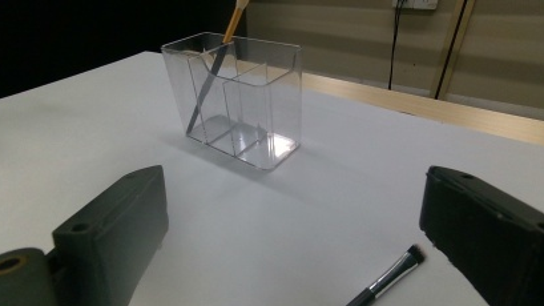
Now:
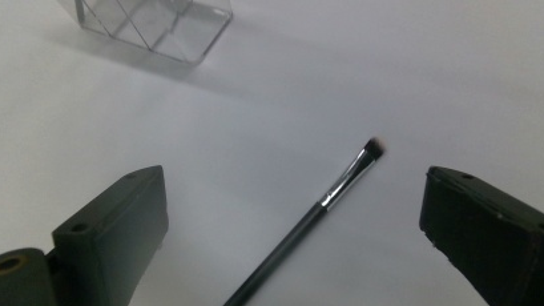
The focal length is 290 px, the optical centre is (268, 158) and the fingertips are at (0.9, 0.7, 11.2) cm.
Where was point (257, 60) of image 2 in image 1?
[317, 175]
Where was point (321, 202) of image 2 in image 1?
[370, 288]
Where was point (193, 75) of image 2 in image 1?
[265, 178]
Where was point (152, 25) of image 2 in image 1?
[240, 142]
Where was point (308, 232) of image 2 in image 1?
out of view
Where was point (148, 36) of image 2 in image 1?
[237, 147]
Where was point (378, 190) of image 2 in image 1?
[423, 289]
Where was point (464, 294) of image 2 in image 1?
out of view
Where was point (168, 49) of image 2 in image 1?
[249, 158]
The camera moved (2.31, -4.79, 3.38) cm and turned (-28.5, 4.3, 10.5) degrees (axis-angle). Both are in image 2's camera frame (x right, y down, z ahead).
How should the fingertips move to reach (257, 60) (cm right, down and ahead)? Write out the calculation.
In image 1: (317, 175)
Lens distortion: small
Without the rotation = (317, 175) rotated by (28.5, -4.3, -10.5) degrees = (287, 15)
Shift in y = 15 − 60 = -45 px
Pixels from centre = 15 − 158 = -143 px
Depth = (focal length × move down − pixels from centre × move ahead) ÷ shift = (290 × (-4.79) − (-143) × 3.38) ÷ (-45) = (-1389.1 − (-483.34)) ÷ (-45) = -905.76 ÷ (-45) = 20.1 cm
Right of the camera = (x − centre x) × depth ÷ focal length = (257 − 268) × 20.1 ÷ 290 = -0.8 cm
Down from the camera = (y − centre y) × depth ÷ focal length = (60 − 158) × 20.1 ÷ 290 = -6.8 cm
Offset = (right, down, depth) − fingertips = (-0.8, -6.8, 20.1) − (0.9, 0.7, 11.2) = (-1.7, -7.5, 8.9) cm
Between the fingers? no
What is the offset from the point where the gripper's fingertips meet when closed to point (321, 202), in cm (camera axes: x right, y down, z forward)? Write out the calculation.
In image 1: (370, 288)
Lens distortion: small
Without the rotation = (370, 288) rotated by (28.5, -4.3, -10.5) degrees = (347, 119)
Shift in y = 119 − 202 = -83 px
Pixels from centre = 119 − 158 = -39 px
Depth = (focal length × move down − pixels from centre × move ahead) ÷ shift = (290 × (-4.79) − (-39) × 3.38) ÷ (-83) = (-1389.1 − (-131.82)) ÷ (-83) = -1257.28 ÷ (-83) = 15.1 cm
Right of the camera = (x − centre x) × depth ÷ focal length = (321 − 268) × 15.1 ÷ 290 = 2.8 cm
Down from the camera = (y − centre y) × depth ÷ focal length = (202 − 158) × 15.1 ÷ 290 = 2.3 cm
Offset = (right, down, depth) − fingertips = (2.8, 2.3, 15.1) − (0.9, 0.7, 11.2) = (1.9, 1.6, 3.9) cm
Between the fingers? no
